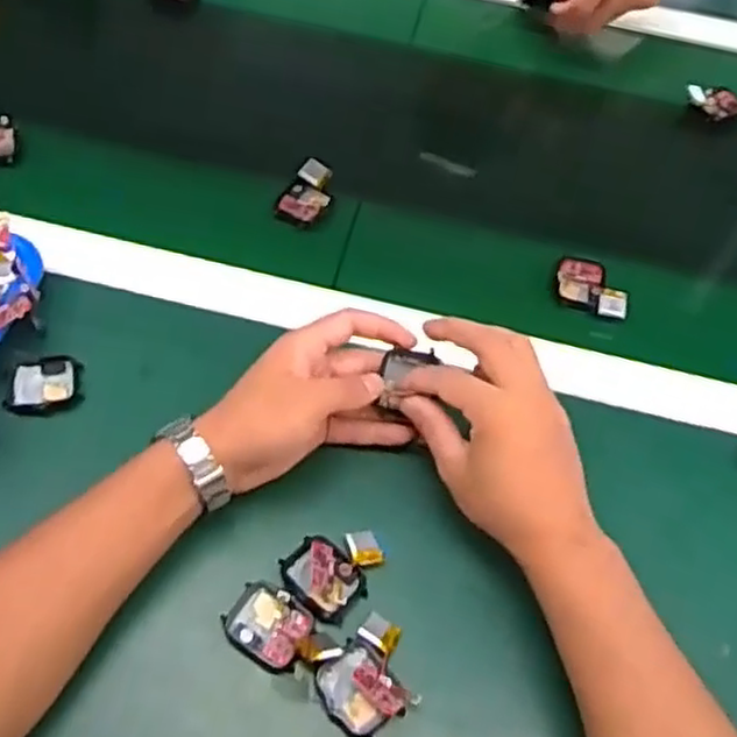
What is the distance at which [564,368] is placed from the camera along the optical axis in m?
0.591

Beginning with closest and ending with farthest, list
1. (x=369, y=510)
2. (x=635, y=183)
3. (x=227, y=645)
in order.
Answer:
(x=227, y=645)
(x=369, y=510)
(x=635, y=183)

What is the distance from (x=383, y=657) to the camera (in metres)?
0.454

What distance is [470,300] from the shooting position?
0.662 m

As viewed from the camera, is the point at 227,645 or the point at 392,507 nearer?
the point at 227,645

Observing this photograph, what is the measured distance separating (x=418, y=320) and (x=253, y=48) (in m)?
0.408

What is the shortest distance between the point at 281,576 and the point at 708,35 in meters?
0.695

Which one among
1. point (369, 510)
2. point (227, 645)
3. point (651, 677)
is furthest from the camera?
point (369, 510)

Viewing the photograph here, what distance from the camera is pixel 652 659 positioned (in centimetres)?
41.0

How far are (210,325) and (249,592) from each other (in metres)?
0.204

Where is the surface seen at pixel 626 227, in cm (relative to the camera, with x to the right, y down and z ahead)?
(26.0, -14.2, 83.0)

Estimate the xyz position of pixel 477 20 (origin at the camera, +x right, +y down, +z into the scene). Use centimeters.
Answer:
(10.7, -34.1, 80.2)

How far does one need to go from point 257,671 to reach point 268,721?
26mm

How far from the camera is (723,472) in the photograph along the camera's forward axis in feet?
1.794

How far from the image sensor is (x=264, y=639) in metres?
0.455

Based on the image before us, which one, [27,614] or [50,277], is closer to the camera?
[27,614]

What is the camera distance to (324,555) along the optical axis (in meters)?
0.476

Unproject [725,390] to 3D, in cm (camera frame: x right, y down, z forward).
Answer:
(24.9, 1.5, 57.6)

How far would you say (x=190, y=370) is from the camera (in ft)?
1.916

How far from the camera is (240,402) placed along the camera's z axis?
46.3cm

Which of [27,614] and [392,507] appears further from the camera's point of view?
[392,507]

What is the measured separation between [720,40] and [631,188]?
0.177 meters

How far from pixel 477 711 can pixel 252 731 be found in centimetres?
12.2
